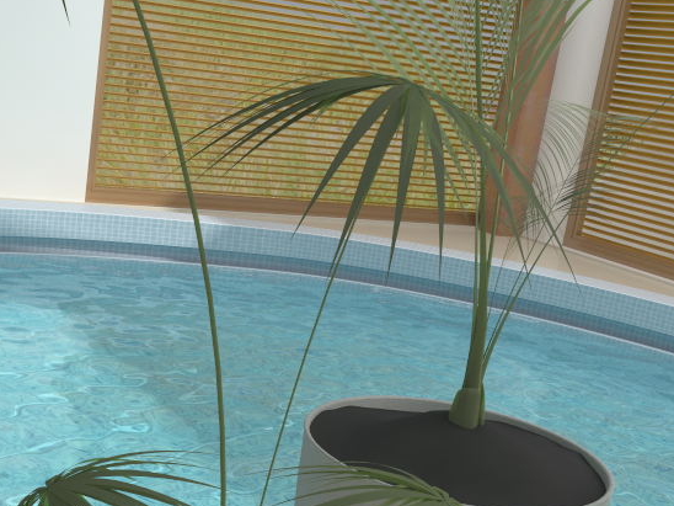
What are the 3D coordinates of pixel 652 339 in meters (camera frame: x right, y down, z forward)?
(2.24, 0.62, 8.01)

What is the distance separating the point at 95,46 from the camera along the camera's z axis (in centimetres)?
856

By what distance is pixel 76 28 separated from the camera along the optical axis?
27.8 feet

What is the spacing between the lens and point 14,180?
333 inches

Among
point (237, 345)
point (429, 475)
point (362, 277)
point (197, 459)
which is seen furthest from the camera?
point (362, 277)

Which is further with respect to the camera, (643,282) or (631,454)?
(643,282)

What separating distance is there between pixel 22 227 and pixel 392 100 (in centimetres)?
695

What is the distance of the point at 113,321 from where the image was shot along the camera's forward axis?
6.37 m

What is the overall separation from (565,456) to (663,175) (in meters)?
8.01

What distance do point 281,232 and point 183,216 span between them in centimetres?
77

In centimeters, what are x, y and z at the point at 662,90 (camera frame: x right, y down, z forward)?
(283, -141, 1002)

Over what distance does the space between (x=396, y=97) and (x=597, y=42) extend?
31.0 ft

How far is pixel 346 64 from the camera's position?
1028cm

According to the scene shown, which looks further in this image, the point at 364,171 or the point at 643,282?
the point at 643,282

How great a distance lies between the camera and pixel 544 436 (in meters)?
2.58

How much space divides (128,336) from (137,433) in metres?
1.55

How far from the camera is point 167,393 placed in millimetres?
5232

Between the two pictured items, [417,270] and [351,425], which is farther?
[417,270]

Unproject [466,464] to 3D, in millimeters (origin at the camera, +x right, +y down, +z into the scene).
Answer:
(259, 424, 2190)

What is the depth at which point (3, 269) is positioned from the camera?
23.9 ft

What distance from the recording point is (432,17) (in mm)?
1988

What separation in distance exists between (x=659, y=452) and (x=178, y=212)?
4.84 m

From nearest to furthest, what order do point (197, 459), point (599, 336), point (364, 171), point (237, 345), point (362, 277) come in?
point (364, 171) → point (197, 459) → point (237, 345) → point (599, 336) → point (362, 277)
